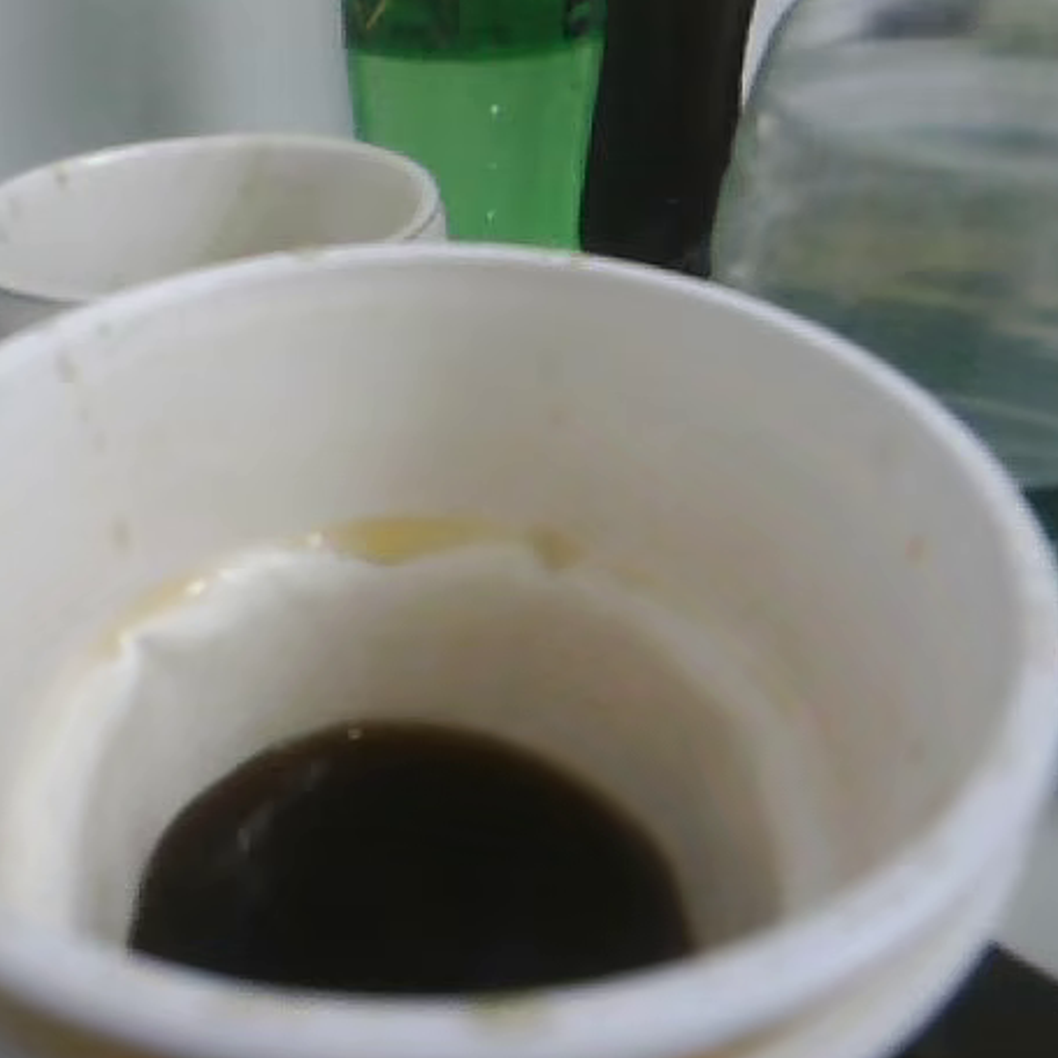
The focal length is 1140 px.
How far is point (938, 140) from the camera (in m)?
0.13
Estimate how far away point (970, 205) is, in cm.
12.2
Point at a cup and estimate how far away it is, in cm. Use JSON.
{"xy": [98, 223], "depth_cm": 21.8}
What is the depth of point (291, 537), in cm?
11.1
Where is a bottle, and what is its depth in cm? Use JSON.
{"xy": [474, 68], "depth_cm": 24.3}
